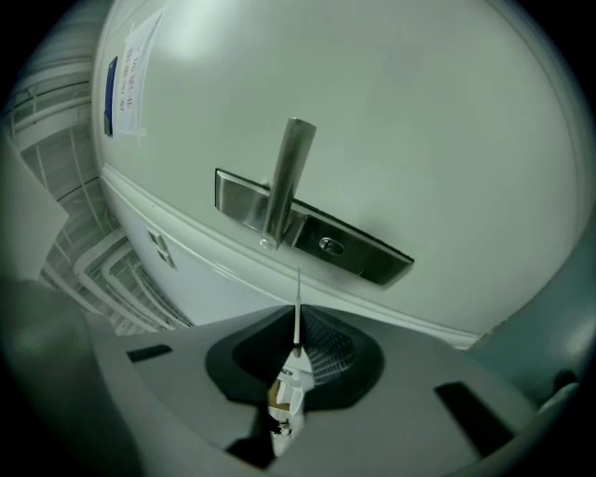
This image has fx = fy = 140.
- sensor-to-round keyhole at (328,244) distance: 0.199 m
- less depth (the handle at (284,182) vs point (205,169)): the handle at (284,182)
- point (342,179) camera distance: 0.153 m
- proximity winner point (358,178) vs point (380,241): point (358,178)
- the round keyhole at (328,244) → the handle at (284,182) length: 0.116 m
